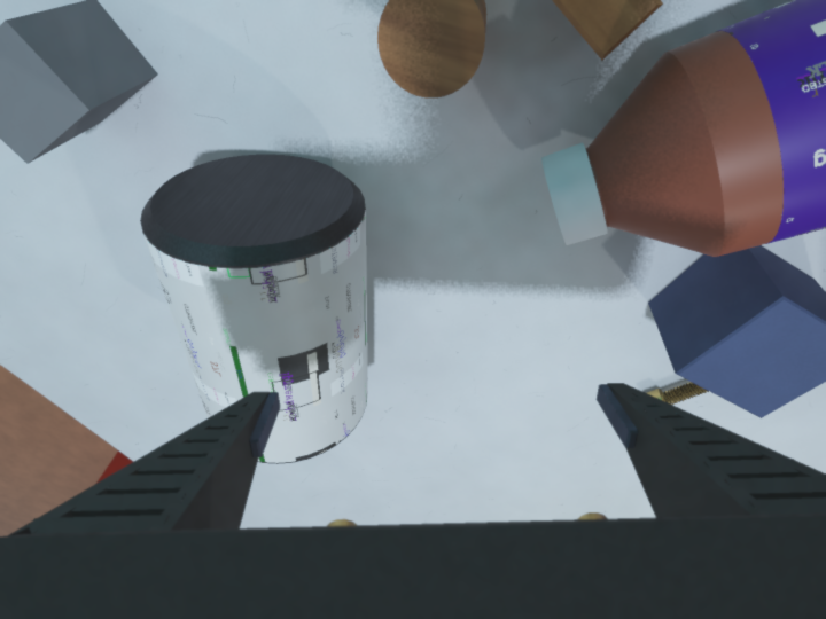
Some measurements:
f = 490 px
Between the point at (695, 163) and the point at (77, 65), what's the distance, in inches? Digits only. 7.2
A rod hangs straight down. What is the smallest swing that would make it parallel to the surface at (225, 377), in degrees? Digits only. 81
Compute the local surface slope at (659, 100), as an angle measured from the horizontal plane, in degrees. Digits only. 73
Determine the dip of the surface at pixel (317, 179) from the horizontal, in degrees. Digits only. 90
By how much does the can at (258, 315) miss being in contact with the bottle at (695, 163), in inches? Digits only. 2.4
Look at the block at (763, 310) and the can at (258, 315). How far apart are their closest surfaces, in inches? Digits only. 4.8
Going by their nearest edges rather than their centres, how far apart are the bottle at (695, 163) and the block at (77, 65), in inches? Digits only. 5.5
